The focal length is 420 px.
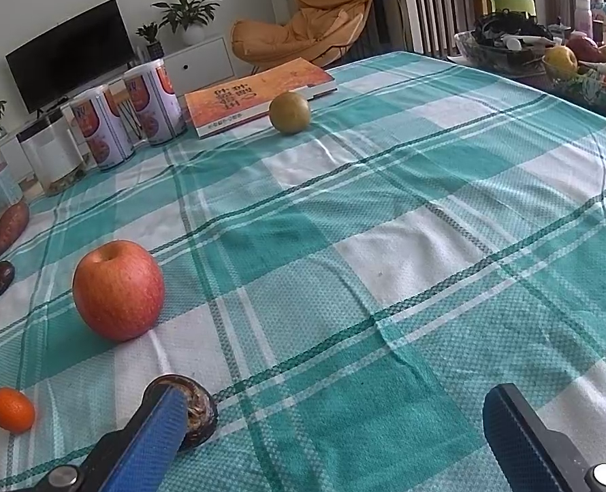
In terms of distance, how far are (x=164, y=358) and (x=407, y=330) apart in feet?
0.492

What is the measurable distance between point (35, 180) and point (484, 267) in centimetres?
66.5

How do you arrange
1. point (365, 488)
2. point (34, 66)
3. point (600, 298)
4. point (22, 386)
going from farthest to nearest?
point (34, 66) → point (22, 386) → point (600, 298) → point (365, 488)

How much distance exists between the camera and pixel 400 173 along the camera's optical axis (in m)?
0.352

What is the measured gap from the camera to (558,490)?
6.1 cm

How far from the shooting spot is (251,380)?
221mm

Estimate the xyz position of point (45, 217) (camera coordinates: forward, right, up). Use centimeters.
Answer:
(50.6, -35.9, 4.5)

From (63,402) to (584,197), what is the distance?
0.405m

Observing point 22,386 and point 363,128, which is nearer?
point 22,386

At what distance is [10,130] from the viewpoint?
243.9 centimetres

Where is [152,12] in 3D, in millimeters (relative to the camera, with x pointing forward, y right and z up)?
(2444, -1058, 1618)

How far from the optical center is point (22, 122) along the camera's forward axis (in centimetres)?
245.7

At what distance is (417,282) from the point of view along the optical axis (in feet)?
0.808

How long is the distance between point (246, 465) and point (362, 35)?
2.532 m

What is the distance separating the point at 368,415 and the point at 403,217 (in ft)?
0.524

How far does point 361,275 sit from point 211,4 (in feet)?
9.613

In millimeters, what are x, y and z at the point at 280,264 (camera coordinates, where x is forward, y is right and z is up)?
(294, -16, -13)

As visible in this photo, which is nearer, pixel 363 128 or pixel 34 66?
pixel 363 128

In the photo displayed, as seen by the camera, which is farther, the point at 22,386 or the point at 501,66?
the point at 501,66

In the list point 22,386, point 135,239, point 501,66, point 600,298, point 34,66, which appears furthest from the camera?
point 34,66

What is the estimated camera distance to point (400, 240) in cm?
28.2

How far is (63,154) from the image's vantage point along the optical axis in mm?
557

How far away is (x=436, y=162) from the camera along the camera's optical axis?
352 mm
